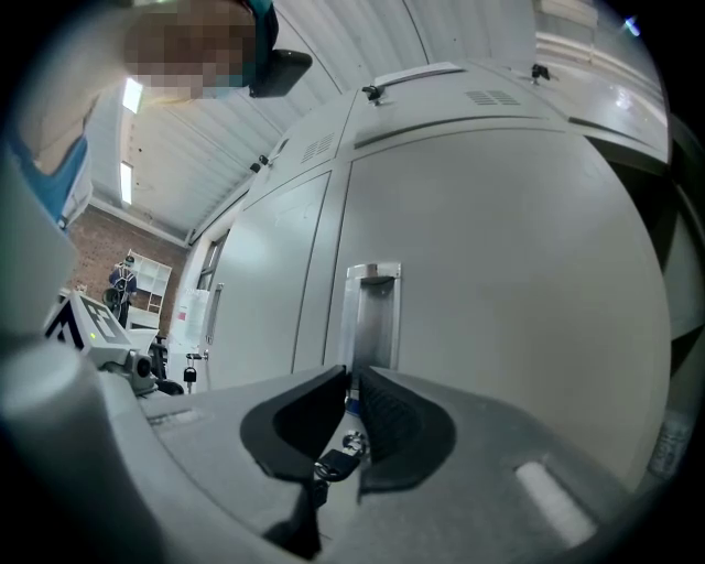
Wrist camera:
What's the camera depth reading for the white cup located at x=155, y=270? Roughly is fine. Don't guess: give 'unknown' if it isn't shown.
unknown

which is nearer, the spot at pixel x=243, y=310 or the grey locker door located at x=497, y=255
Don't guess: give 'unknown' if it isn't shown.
The grey locker door located at x=497, y=255.

